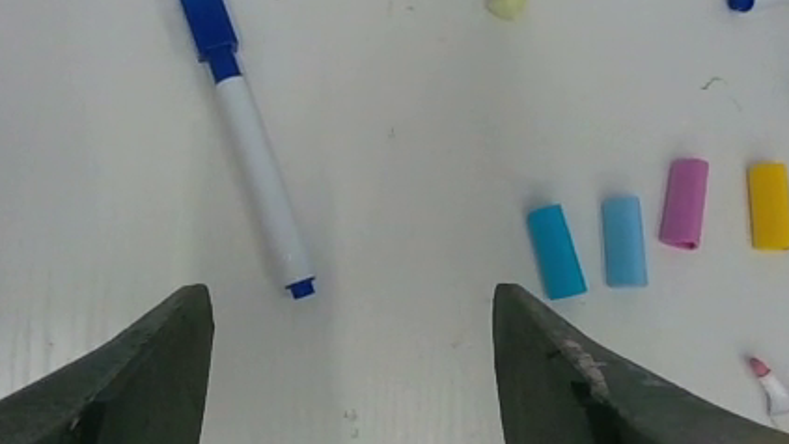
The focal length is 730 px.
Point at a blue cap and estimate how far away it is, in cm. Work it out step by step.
Pixel: (556, 254)
Endpoints: (542, 207), (568, 297)
Size in pixels = sqrt((568 - 542)**2 + (297 - 207)**2) = 94 px
Actual size ~ 3.0 cm
Distance from the camera = focal length * actual size / size in pixels = 730 * 3.0 / 94 = 23.3 cm
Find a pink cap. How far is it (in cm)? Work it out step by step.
Pixel: (679, 232)
Endpoints: (678, 246), (692, 160)
Size in pixels = sqrt((692 - 678)**2 + (246 - 160)**2) = 87 px
Actual size ~ 3.1 cm
Distance from the camera = focal length * actual size / size in pixels = 730 * 3.1 / 87 = 26.0 cm
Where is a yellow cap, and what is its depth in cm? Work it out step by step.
Pixel: (771, 213)
Endpoints: (767, 162), (774, 250)
Size in pixels = sqrt((774 - 767)**2 + (250 - 162)**2) = 88 px
Actual size ~ 3.1 cm
Distance from the camera = focal length * actual size / size in pixels = 730 * 3.1 / 88 = 25.7 cm
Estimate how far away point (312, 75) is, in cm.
23.9
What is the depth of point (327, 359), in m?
0.224
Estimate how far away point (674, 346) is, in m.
0.246
